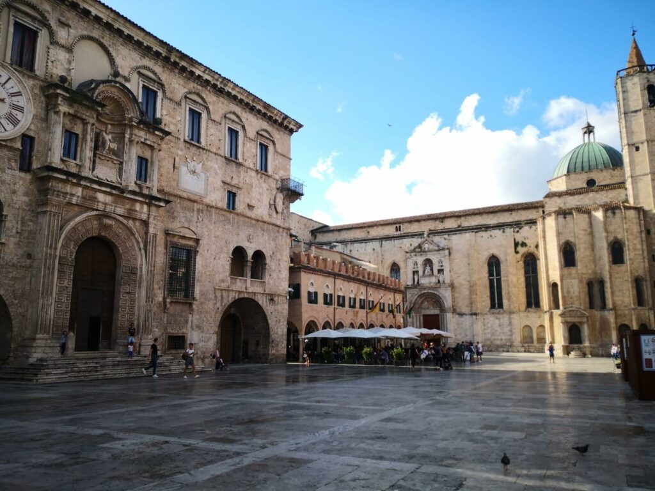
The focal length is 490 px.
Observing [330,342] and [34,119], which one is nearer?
[34,119]

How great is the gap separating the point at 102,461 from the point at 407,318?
54159 mm

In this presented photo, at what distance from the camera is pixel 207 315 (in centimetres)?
2752

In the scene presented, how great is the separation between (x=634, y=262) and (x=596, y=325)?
6991mm

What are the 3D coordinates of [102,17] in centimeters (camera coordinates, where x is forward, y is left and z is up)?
(2330, 1068, 1080)

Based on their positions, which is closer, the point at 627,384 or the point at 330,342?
the point at 627,384

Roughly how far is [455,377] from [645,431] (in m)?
13.5

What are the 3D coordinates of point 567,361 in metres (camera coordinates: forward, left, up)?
(37.50, -18.32, -8.85)

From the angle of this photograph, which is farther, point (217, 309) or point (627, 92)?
point (627, 92)

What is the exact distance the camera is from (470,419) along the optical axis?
1087 centimetres

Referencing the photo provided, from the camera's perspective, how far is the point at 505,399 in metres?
14.4

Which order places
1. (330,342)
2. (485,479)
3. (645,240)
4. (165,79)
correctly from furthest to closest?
(645,240), (330,342), (165,79), (485,479)

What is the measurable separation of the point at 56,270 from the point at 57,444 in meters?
13.9

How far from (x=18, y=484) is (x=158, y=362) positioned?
18.4m

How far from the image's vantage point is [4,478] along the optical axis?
6148 millimetres

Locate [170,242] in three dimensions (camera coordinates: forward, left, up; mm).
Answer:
(25781, 8234, 151)

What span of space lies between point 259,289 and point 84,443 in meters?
23.4

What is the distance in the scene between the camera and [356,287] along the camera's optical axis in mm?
44750

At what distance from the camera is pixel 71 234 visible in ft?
69.2

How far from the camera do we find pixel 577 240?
4906cm

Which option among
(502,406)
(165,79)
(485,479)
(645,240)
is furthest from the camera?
(645,240)

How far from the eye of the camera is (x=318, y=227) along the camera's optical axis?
2699 inches

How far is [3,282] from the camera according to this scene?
61.9ft
